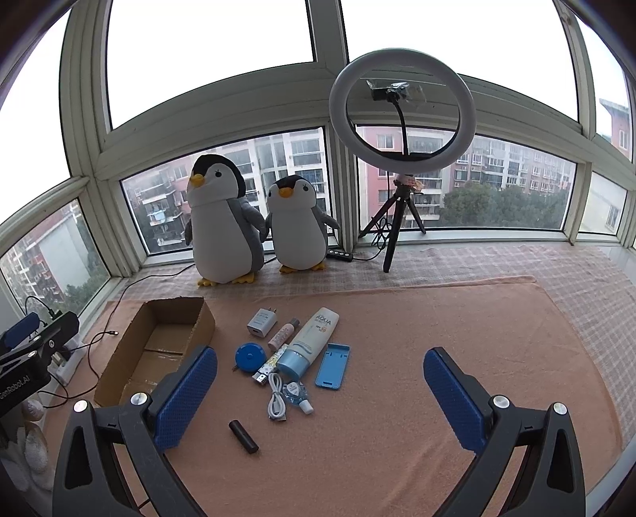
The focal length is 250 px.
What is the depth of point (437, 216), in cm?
62.7
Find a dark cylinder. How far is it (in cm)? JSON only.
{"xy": [239, 431], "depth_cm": 26.4}
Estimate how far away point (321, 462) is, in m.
0.240
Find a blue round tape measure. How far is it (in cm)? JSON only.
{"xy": [250, 356], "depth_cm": 36.6}
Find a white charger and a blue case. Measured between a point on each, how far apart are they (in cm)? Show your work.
White charger: pixel (263, 320), depth ~ 42.3 cm
Blue case: pixel (336, 354), depth ~ 37.2 cm
Gap in the image plane ~ 13.4 cm
Depth gap = 42.3 - 37.2 = 5.1 cm
Straight-line distance = sqrt(gap in the image plane**2 + depth gap**2) = sqrt(13.4**2 + 5.1**2) = 14.3 cm
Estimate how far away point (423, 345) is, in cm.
36.8
